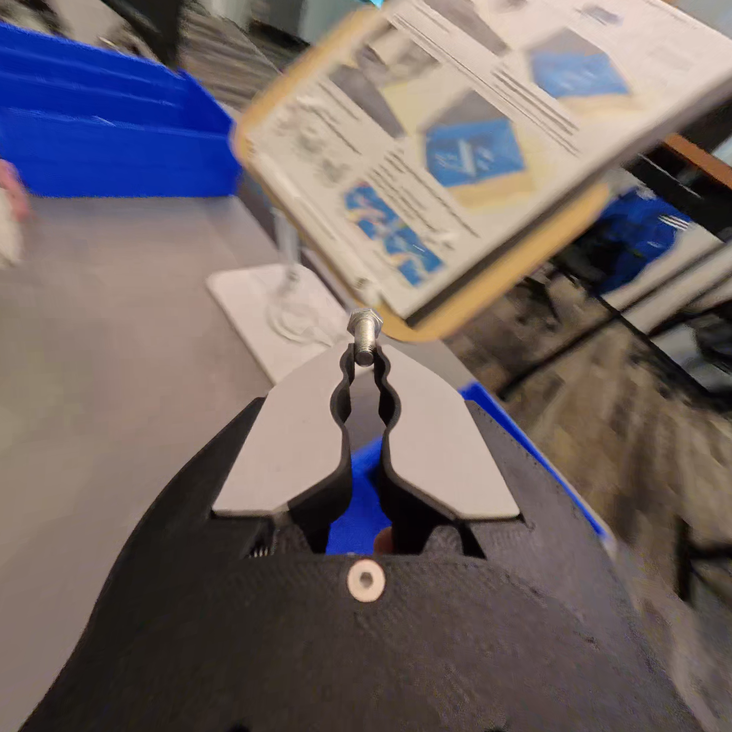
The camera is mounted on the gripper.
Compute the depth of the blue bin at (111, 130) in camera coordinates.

Maybe 37.0 cm.

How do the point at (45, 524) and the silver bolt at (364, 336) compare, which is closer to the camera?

Pretty sure it's the silver bolt at (364, 336).

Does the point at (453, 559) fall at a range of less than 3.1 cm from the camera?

No.

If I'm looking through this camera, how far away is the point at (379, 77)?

31.5 cm or so.

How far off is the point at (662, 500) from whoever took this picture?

193.4 cm.

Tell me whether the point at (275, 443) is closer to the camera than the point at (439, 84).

Yes.

